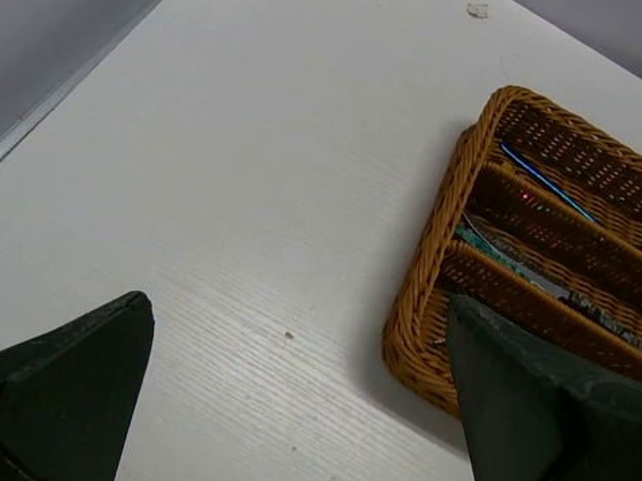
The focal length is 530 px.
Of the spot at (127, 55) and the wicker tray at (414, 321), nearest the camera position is the wicker tray at (414, 321).
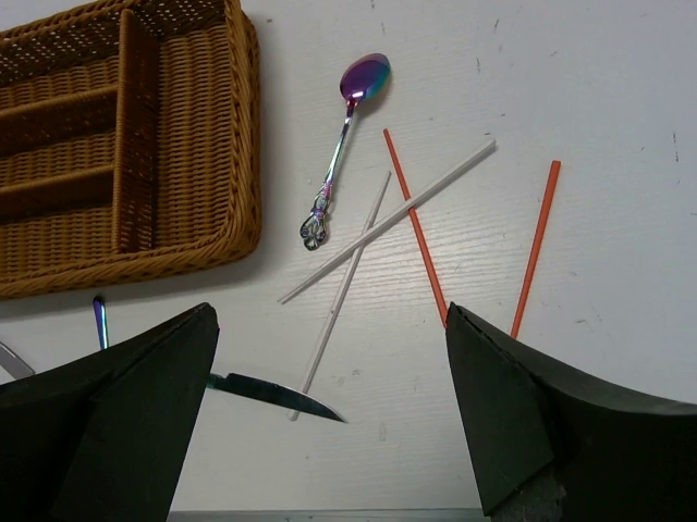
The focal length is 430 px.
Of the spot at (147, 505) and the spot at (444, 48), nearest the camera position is the spot at (147, 505).
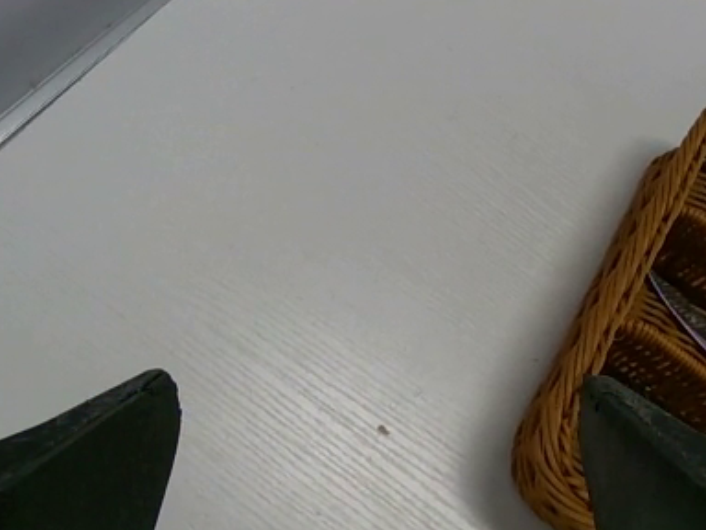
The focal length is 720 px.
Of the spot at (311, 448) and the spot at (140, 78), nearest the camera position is the spot at (311, 448).
